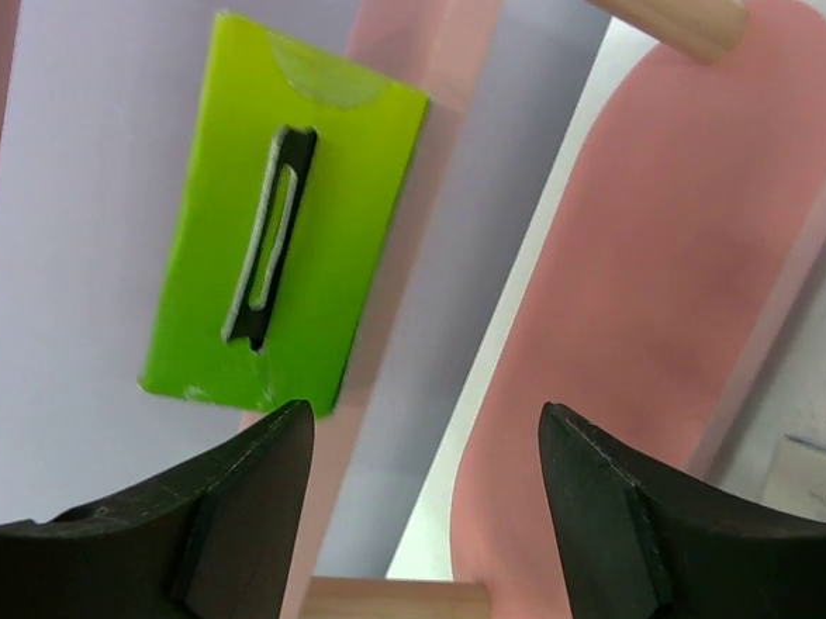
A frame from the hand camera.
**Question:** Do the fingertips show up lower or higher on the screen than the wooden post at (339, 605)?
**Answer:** The fingertips are higher in the 2D image.

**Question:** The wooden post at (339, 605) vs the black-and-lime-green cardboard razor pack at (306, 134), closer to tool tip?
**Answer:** Comparing the wooden post at (339, 605) with the black-and-lime-green cardboard razor pack, the fingertips are nearer to the black-and-lime-green cardboard razor pack.

